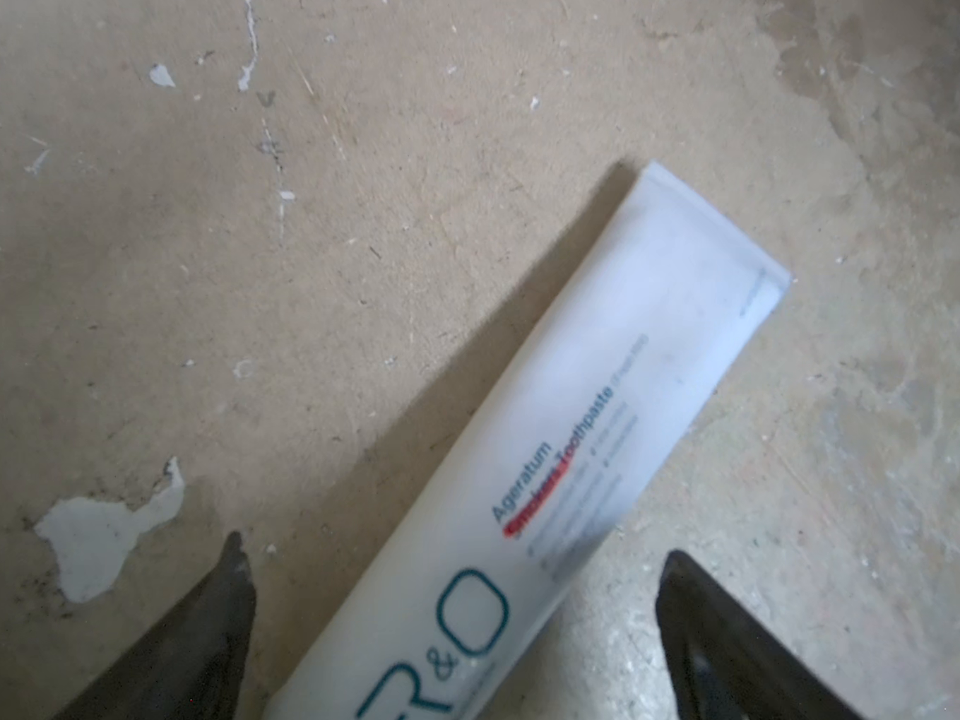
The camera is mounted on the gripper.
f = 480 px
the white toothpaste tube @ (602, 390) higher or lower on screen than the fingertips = higher
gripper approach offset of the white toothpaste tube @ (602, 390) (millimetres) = 24
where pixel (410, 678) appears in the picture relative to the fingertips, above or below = below
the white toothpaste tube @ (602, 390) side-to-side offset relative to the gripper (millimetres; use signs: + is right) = 31
